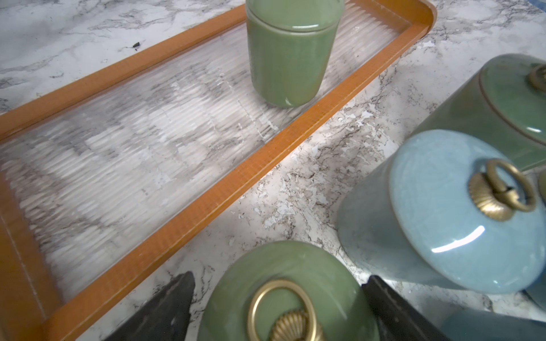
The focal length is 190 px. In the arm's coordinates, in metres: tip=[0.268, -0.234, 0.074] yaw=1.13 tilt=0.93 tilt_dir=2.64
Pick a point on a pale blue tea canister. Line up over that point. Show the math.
Pale blue tea canister: at (442, 218)
Where the gripper would land: (275, 281)
Error right in the image ≈ 0.070 m
Error up in the image ≈ 0.023 m
Image right, in the arm's axes = (cos(yaw), sin(yaw)) = (cos(1.13), sin(1.13)) = (0.427, 0.904)
Image up, in the arm's axes = (-sin(yaw), cos(yaw)) = (-0.904, 0.427)
Move = error right · image right + error up · image up = 0.070 · (0.427, 0.904) + 0.023 · (-0.904, 0.427) = (0.009, 0.073) m
New position = tip + move = (0.268, -0.234) + (0.009, 0.073) = (0.277, -0.161) m
Length of the move = √(0.009² + 0.073²) = 0.074 m
Already lined up (within 0.02 m)? 0.074 ≥ 0.02, so no
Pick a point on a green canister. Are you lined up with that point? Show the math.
Green canister: at (291, 27)
Where the gripper would land: (275, 281)
Error right in the image ≈ 0.007 m
Error up in the image ≈ 0.137 m
Image right, in the arm's axes = (cos(yaw), sin(yaw)) = (cos(1.13), sin(1.13)) = (0.427, 0.904)
Image up, in the arm's axes = (-sin(yaw), cos(yaw)) = (-0.904, 0.427)
Move = error right · image right + error up · image up = 0.007 · (0.427, 0.904) + 0.137 · (-0.904, 0.427) = (-0.121, 0.065) m
New position = tip + move = (0.268, -0.234) + (-0.121, 0.065) = (0.147, -0.169) m
Length of the move = √((-0.121)² + 0.065²) = 0.137 m
Lined up (within 0.02 m)? 0.137 ≥ 0.02, so no
